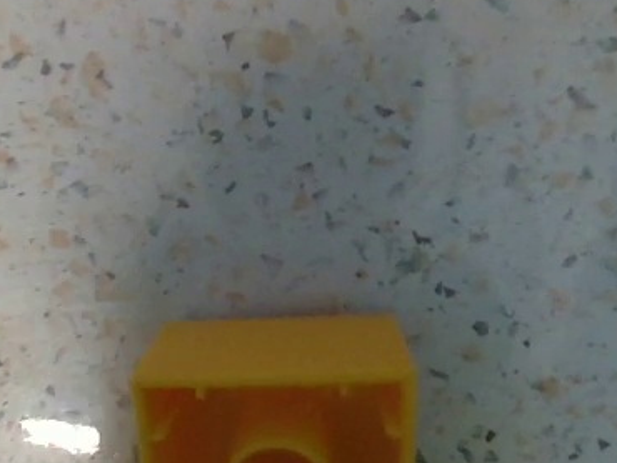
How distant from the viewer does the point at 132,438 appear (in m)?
0.098

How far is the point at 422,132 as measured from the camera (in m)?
0.089

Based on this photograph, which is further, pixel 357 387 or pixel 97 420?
pixel 97 420

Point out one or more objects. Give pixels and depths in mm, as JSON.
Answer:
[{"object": "yellow brick", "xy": [275, 387], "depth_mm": 76}]

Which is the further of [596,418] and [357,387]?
[596,418]

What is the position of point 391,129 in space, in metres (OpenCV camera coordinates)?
(0.011, -0.013, 0.088)

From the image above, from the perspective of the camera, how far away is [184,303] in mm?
93

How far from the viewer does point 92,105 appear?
8.8 cm

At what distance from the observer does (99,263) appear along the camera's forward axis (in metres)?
0.092

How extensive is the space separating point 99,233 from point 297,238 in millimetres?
28

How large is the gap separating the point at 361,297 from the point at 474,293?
0.016 m

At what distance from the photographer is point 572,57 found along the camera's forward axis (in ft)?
0.284

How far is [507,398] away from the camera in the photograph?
0.316 feet

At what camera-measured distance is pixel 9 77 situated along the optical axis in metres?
0.087

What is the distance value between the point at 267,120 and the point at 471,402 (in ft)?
0.166

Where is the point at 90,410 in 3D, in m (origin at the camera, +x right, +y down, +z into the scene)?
(-0.033, 0.027, 0.097)

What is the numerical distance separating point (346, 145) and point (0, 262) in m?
0.052
